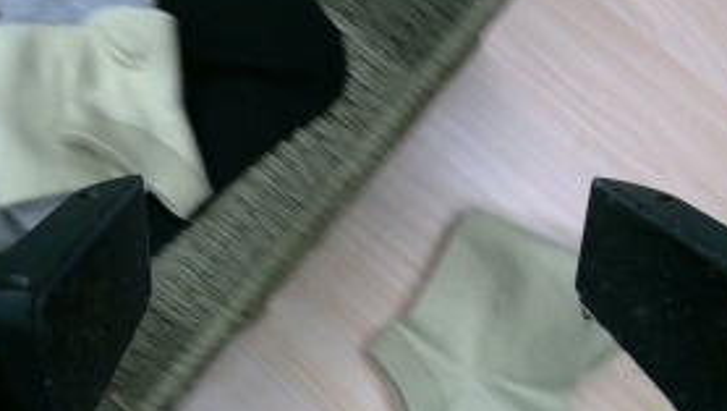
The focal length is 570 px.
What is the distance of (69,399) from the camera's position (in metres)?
0.07

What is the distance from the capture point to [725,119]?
302 millimetres

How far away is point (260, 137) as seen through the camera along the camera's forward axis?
0.27m

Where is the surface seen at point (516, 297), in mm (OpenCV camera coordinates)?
(72, 43, 283)

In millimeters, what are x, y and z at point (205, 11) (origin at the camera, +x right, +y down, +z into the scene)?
(-78, -96, 270)

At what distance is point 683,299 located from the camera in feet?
0.26

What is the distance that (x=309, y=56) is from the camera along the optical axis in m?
0.28

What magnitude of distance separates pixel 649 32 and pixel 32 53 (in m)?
0.30

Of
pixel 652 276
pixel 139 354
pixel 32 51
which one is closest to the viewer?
pixel 652 276

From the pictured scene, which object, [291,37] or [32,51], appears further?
[291,37]

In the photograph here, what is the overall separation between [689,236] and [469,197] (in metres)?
0.21

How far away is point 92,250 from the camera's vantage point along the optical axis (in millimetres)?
73

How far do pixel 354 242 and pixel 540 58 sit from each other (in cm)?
13.4

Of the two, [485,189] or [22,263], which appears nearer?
[22,263]

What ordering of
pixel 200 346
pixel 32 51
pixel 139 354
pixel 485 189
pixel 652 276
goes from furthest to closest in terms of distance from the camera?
1. pixel 485 189
2. pixel 139 354
3. pixel 32 51
4. pixel 200 346
5. pixel 652 276

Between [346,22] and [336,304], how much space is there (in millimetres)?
141

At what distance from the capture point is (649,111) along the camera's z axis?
29.9cm

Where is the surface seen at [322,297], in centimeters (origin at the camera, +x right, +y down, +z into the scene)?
(-2.0, 4.4, 27.6)

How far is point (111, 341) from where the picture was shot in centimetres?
8.1

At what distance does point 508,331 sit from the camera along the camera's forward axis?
0.924 feet

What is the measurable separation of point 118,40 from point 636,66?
0.26m

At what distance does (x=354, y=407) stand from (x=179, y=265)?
0.11m

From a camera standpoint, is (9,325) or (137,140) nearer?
(9,325)
